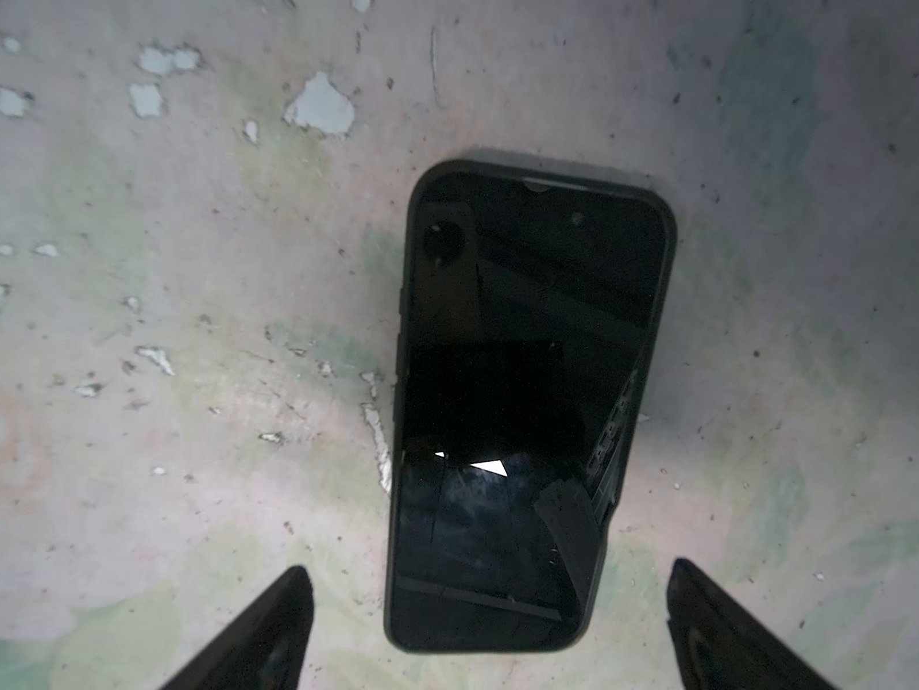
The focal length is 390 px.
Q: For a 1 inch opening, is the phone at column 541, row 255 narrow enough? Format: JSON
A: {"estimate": false}
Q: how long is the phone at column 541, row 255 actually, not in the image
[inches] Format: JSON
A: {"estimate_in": 6.2}
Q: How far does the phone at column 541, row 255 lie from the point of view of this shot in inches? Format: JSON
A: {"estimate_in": 4.5}
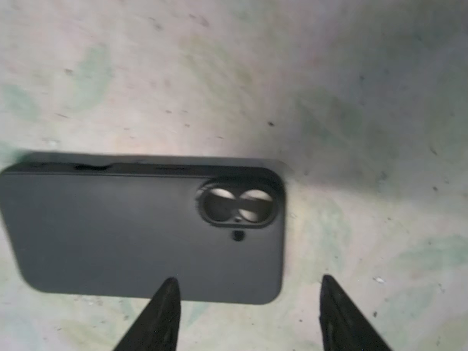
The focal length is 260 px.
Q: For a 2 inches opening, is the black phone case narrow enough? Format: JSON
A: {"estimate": false}
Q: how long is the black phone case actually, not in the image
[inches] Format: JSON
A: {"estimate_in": 5.8}
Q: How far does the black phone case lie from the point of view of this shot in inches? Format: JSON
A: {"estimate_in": 5.5}
